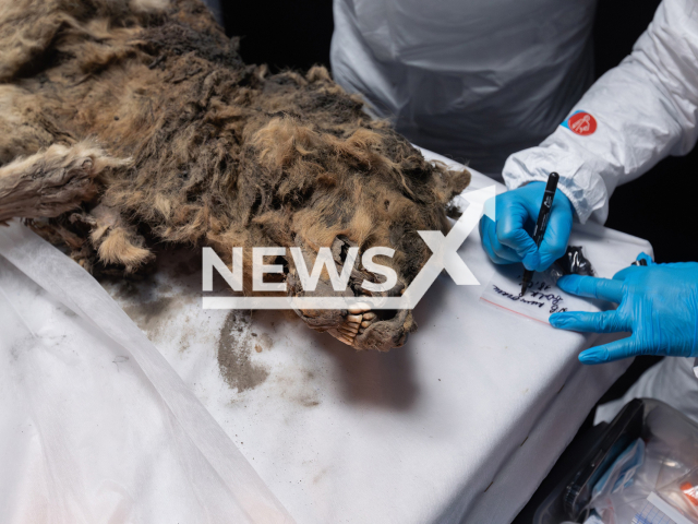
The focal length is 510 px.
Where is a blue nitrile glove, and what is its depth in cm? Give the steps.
Pixel: (522, 225)
Opposite edges: (482, 245), (573, 210)
Size in the image = √((573 − 482)² + (245 − 210)²) = 97 px
Actual size ≈ 9.6 cm
Depth = focal length × actual size / size in the image = 510 × 9.6 / 97 = 50.5 cm
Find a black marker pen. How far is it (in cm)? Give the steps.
Pixel: (542, 223)
Opposite edges: (522, 295), (554, 171)
Size in the image = √((554 − 522)² + (295 − 171)²) = 128 px
Actual size ≈ 12.4 cm
Depth = focal length × actual size / size in the image = 510 × 12.4 / 128 = 49.4 cm
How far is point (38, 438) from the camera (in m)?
0.43
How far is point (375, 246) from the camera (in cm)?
41.0
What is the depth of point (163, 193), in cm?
44.8
